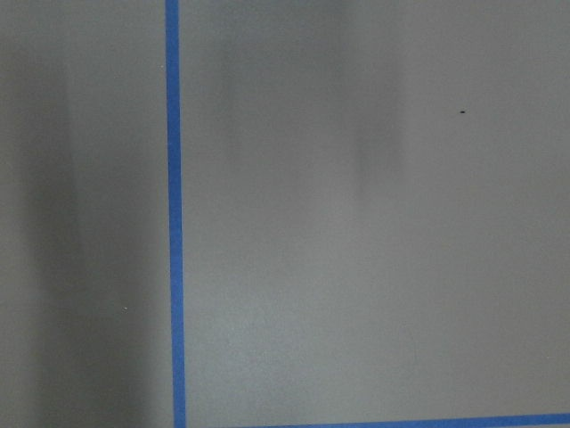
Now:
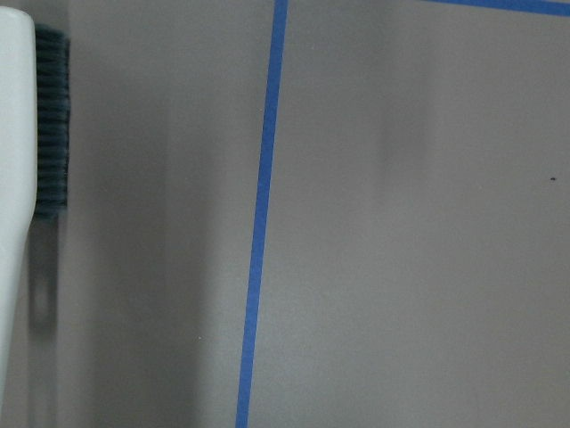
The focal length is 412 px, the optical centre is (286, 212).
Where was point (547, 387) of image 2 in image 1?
[476, 317]
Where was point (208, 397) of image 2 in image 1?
[142, 365]
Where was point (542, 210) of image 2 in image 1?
[453, 144]
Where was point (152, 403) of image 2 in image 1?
[85, 379]
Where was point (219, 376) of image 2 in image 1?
[150, 343]
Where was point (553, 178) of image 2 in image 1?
[460, 111]
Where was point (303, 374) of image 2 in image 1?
[235, 331]
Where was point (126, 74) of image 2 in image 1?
[17, 41]
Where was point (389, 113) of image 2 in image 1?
[293, 60]
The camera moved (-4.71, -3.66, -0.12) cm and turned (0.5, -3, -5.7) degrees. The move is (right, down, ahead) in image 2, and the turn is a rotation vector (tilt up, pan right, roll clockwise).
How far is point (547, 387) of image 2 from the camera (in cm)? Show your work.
In image 1: (476, 317)
Lens distortion: small
Without the rotation = (476, 317) rotated by (-0.5, 3, 5.7) degrees = (491, 344)
Disparity in x = 491 − 547 = -56 px
Pixels from centre = 491 − 286 = 205 px
Depth = (focal length × move right − pixels from centre × move ahead) / disparity = (412 × (-4.71) − 205 × (-0.12)) / (-56) = (-1940.52 − (-24.6)) / (-56) = -1915.92 / (-56) = 34.2 cm
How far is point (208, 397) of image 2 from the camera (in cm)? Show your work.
In image 1: (142, 365)
Lens distortion: small
Without the rotation = (142, 365) rotated by (-0.5, 3, 5.7) degrees = (151, 353)
Disparity in x = 151 − 208 = -57 px
Pixels from centre = 151 − 286 = -135 px
Depth = (focal length × move right − pixels from centre × move ahead) / disparity = (412 × (-4.71) − (-135) × (-0.12)) / (-57) = (-1940.52 − 16.2) / (-57) = -1956.72 / (-57) = 34.3 cm
